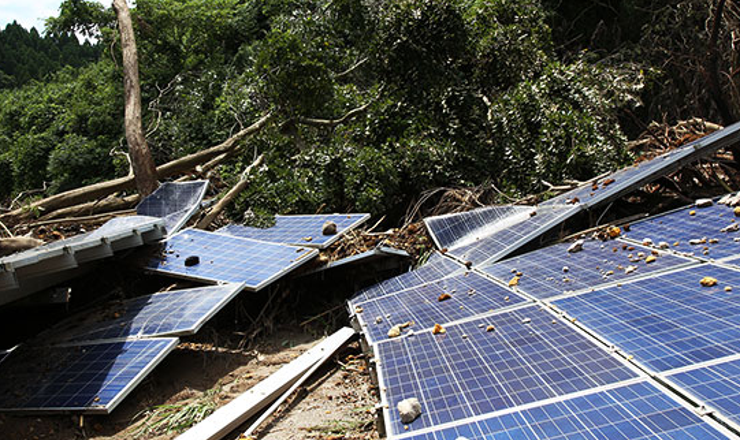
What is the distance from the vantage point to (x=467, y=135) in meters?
10.3

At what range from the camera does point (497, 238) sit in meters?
6.62

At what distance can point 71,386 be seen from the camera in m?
4.97

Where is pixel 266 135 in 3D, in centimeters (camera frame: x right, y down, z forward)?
(-225, -182, 1178)

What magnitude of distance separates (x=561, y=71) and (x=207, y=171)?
772 centimetres

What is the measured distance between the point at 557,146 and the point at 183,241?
5.98 m

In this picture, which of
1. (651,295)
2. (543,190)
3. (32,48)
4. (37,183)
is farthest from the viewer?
(32,48)

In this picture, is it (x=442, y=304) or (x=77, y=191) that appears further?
(x=77, y=191)

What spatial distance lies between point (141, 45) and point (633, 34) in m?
14.9

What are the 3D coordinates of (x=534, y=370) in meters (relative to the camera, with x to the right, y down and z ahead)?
(1.05, 0.96, 3.48)

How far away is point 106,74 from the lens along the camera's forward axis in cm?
1944

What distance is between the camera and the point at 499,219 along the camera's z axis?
292 inches

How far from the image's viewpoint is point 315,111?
467 inches

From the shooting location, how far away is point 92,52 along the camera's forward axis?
66.6 m

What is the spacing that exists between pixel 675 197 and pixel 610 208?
29.7 inches

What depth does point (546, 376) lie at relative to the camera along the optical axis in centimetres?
337

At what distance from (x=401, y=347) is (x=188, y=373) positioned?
262 centimetres

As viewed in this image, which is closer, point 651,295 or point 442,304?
point 651,295

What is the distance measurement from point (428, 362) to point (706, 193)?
4848 millimetres

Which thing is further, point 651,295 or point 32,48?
point 32,48

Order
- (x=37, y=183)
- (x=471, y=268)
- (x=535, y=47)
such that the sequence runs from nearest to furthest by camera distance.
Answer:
1. (x=471, y=268)
2. (x=535, y=47)
3. (x=37, y=183)

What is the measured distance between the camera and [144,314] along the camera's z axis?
237 inches

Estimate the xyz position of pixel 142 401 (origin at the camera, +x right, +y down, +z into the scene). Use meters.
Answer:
(-2.19, 1.75, 5.18)
